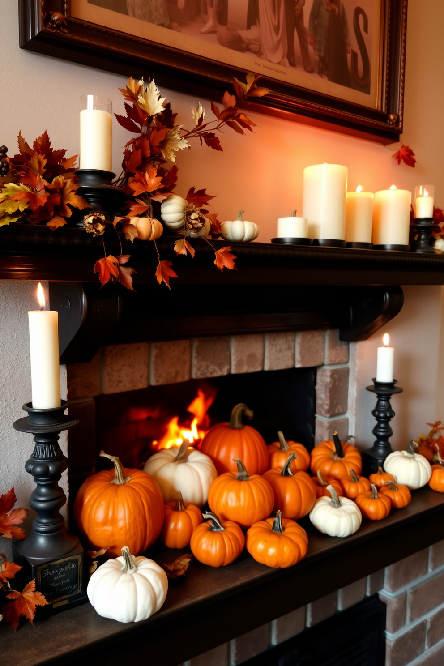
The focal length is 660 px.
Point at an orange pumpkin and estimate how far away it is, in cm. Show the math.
Location: (119, 510)
Edges: (100, 451), (146, 549)
Apparent span = sqrt((146 - 100)**2 + (549 - 451)**2) = 108 px
Physical span ~ 14.1 cm
Depth = focal length * physical span / apparent span = 660 * 14.1 / 108 = 86.2 cm
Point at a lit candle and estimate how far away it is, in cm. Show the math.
Location: (44, 356)
Edges: (39, 282), (46, 407)
Apparent span = sqrt((46 - 39)**2 + (407 - 282)**2) = 125 px
Physical span ~ 14.5 cm
Depth = focal length * physical span / apparent span = 660 * 14.5 / 125 = 76.6 cm
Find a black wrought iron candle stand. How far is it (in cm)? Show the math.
Location: (48, 524)
Edges: (42, 410), (56, 612)
Apparent span = sqrt((56 - 42)**2 + (612 - 410)**2) = 202 px
Physical span ~ 24.1 cm
Depth = focal length * physical span / apparent span = 660 * 24.1 / 202 = 78.7 cm
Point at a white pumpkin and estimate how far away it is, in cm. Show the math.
Location: (128, 588)
Edges: (87, 594), (167, 582)
Apparent span = sqrt((167 - 87)**2 + (594 - 582)**2) = 81 px
Physical span ~ 9.5 cm
Depth = focal length * physical span / apparent span = 660 * 9.5 / 81 = 77.4 cm
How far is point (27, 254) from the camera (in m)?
0.717
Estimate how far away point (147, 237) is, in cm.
76.9
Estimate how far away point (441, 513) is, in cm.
111.8
